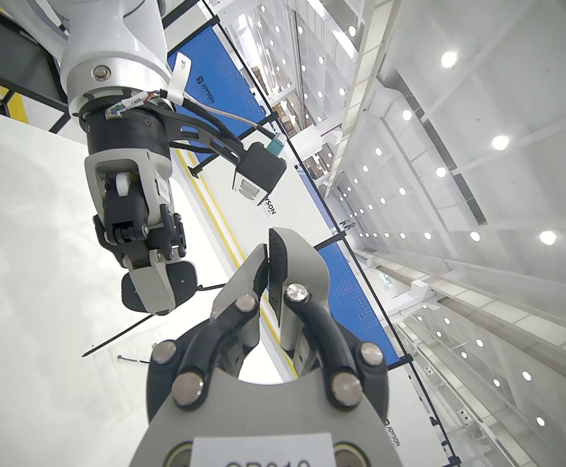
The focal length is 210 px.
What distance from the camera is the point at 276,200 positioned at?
142.1 cm

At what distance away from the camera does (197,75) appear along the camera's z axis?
144.8cm

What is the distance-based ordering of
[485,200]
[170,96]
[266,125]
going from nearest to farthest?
[170,96]
[266,125]
[485,200]

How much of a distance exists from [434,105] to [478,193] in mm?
1193

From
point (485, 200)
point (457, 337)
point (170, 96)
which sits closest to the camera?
point (170, 96)

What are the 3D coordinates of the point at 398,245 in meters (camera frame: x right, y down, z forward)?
(2.752, 0.552, 4.909)

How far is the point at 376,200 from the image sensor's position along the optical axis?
4.779 metres

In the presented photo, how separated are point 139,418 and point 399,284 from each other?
5.153 meters

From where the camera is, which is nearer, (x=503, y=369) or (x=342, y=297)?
(x=342, y=297)

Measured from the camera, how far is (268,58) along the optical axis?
4163mm

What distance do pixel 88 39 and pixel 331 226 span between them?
1.427m

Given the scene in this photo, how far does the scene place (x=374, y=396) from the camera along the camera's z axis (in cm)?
5.7

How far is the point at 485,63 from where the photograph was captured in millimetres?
1761

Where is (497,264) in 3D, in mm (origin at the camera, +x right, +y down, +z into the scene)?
(2953, 585, 2734)

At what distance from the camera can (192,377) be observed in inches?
2.21

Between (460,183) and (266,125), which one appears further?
(460,183)

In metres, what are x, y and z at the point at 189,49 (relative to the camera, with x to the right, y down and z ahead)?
(-0.604, -1.175, 1.451)

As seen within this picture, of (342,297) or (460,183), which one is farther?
(460,183)

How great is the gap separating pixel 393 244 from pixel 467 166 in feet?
9.375

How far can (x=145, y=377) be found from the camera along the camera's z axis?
30.2 cm

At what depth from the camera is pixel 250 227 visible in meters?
1.438

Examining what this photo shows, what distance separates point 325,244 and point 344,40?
9.361ft

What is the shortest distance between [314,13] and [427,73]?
1744 millimetres
